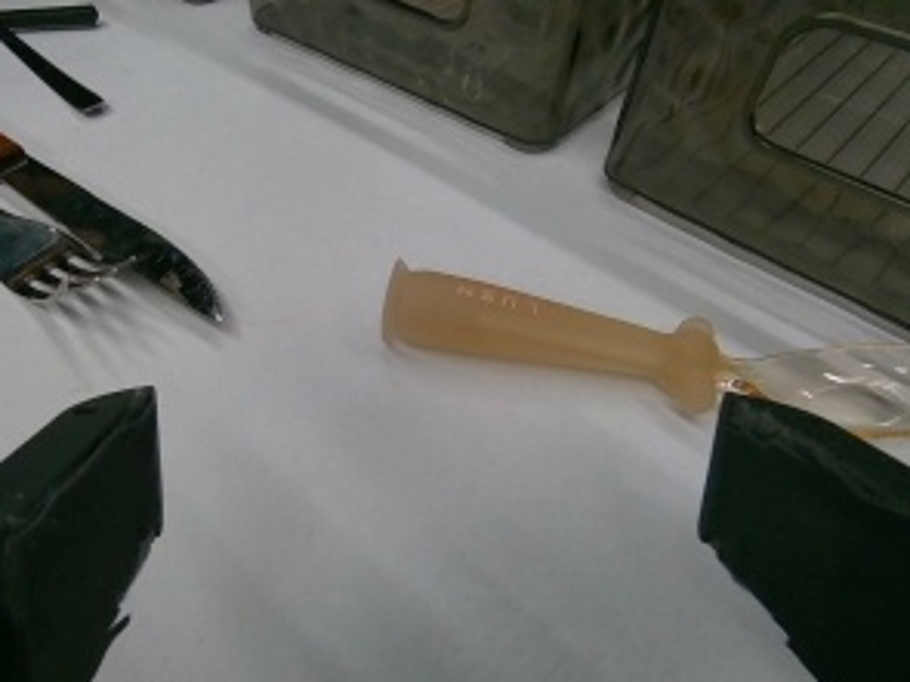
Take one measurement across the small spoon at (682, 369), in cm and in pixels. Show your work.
Real size ~ 2.1 cm
Edges: (677, 403), (690, 318)
Size in pixels = sqrt((690 - 677)**2 + (403 - 318)**2) = 86 px
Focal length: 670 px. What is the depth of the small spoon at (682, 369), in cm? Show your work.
Depth = focal length * real size / size in pixels = 670 * 2.1 / 86 = 16.4 cm
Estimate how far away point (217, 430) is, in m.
0.156
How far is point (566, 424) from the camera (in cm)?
15.4
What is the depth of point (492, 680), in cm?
12.0
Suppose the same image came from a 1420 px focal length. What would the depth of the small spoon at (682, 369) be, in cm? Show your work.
Depth = focal length * real size / size in pixels = 1420 * 2.1 / 86 = 34.7 cm
